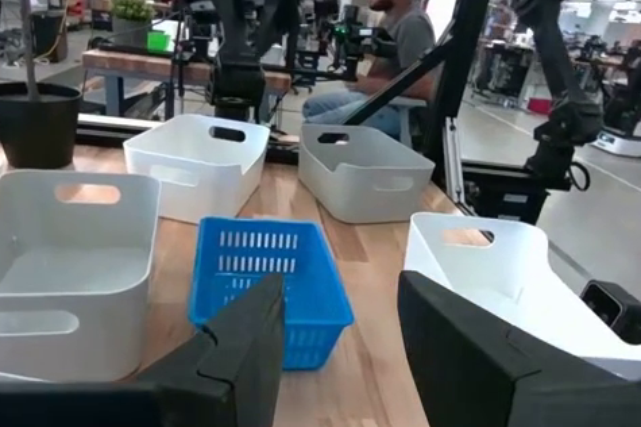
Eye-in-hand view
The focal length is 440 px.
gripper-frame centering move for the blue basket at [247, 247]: left by 6.9 cm, down by 11.8 cm
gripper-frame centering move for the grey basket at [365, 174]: right by 6.1 cm, down by 8.2 cm
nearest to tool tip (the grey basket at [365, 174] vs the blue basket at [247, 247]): blue basket
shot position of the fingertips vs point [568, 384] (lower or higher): higher
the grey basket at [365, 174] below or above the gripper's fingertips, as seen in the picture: above
